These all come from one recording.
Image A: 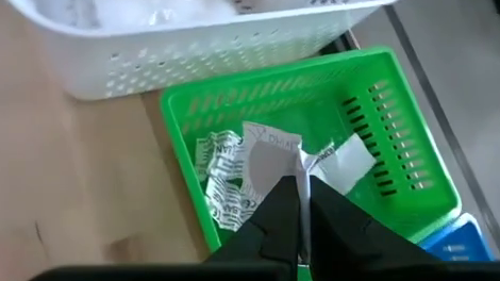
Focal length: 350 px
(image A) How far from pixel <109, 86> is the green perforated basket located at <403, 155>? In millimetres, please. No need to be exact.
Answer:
177 millimeters
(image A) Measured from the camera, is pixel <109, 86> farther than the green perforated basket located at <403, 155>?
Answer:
Nope
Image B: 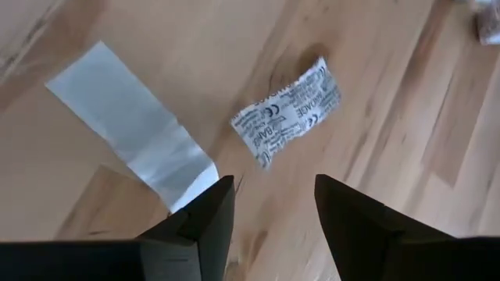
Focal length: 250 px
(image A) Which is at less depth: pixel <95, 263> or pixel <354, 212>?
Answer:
Pixel <354, 212>
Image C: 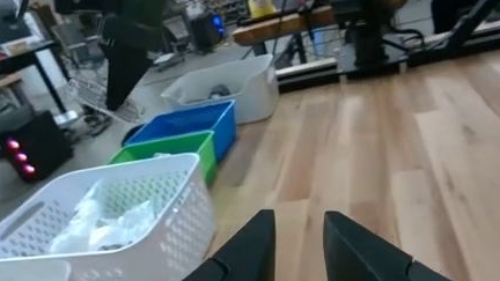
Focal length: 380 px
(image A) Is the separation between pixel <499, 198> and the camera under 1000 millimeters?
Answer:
Nope
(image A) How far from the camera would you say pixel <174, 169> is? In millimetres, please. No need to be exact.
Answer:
199 millimeters
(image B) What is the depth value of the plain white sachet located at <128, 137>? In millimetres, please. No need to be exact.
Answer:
110 millimeters
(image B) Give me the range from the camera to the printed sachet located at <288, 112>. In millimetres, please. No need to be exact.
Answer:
133 millimeters
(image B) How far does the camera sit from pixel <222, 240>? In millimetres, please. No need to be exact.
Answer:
81 millimeters
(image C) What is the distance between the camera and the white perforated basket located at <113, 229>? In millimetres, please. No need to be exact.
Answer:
345 millimeters
